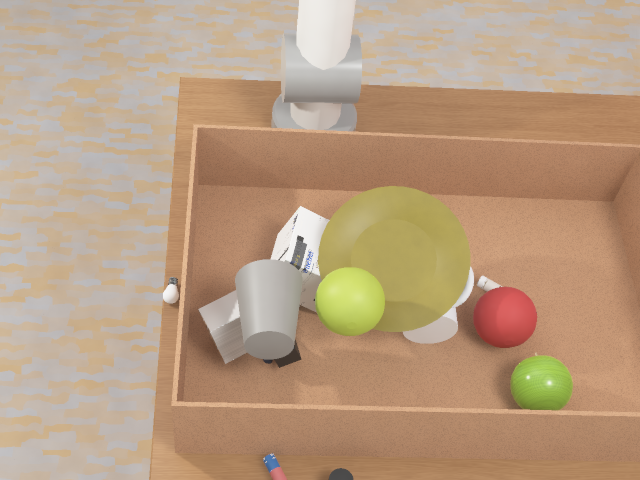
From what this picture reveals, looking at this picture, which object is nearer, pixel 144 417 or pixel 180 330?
pixel 180 330

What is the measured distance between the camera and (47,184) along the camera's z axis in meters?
2.21

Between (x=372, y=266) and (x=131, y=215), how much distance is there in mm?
1103

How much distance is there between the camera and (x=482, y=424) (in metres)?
1.08

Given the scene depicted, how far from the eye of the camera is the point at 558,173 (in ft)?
4.43

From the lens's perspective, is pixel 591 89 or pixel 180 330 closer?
pixel 180 330

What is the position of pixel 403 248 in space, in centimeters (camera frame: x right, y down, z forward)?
(10.2, 1.0, 120.1)

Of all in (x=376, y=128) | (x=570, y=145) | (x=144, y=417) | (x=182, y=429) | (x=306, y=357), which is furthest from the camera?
(x=144, y=417)

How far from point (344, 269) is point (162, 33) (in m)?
1.59

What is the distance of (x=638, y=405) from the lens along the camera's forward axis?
1.21 metres

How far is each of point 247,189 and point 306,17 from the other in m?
0.26

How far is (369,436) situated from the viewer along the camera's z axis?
1.10 meters

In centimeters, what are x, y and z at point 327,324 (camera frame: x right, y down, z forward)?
(0.9, 9.6, 111.7)

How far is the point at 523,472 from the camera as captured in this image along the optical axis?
1149 mm

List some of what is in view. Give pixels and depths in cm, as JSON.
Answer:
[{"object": "cup", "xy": [268, 307], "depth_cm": 107.9}, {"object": "bulb", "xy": [171, 291], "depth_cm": 123.0}]

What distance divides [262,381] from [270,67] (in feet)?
4.75

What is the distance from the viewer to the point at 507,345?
47.58 inches

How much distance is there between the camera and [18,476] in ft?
5.94
